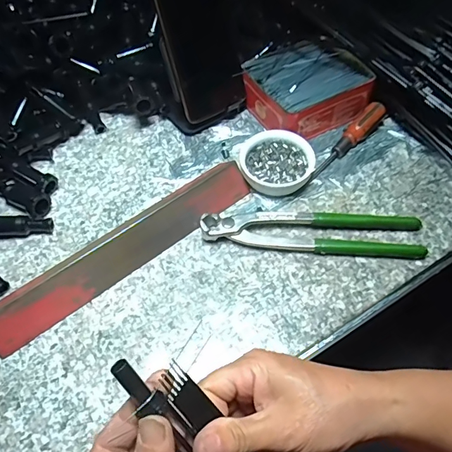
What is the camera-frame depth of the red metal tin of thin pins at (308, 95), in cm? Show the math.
Edge pixels: (242, 77), (375, 77)
True span parallel to the image plane ≈ 14.9 cm
Span in the image = 375 - 242 = 133 px
Focal length ≈ 440 px
Distance from the camera = focal length · true span / span in the image = 440 · 14.9 / 133 = 49.3 cm
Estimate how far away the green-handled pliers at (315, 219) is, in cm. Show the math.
Edge pixels: (201, 236), (427, 249)
True span parallel to the image plane ≈ 20.7 cm
Span in the image = √((427 - 201)² + (249 - 236)²) = 226 px
Distance from the camera = focal length · true span / span in the image = 440 · 20.7 / 226 = 40.3 cm
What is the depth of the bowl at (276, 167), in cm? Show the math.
Edge pixels: (237, 162), (316, 162)
True span parallel to the image plane ≈ 7.9 cm
Span in the image = 316 - 237 = 79 px
Distance from the camera = focal length · true span / span in the image = 440 · 7.9 / 79 = 44.0 cm
